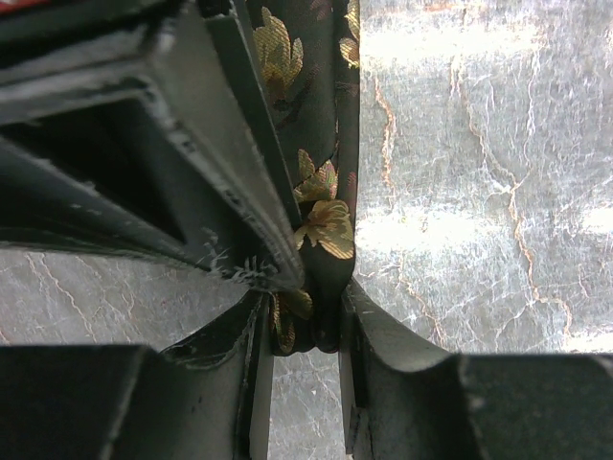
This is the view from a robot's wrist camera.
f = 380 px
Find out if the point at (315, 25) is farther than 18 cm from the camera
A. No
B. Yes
A
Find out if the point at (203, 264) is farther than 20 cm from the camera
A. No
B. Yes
A
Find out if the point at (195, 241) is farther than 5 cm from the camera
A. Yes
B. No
A
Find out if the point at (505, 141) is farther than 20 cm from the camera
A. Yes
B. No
B
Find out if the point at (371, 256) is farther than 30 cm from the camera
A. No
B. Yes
A
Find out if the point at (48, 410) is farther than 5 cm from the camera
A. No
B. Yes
A
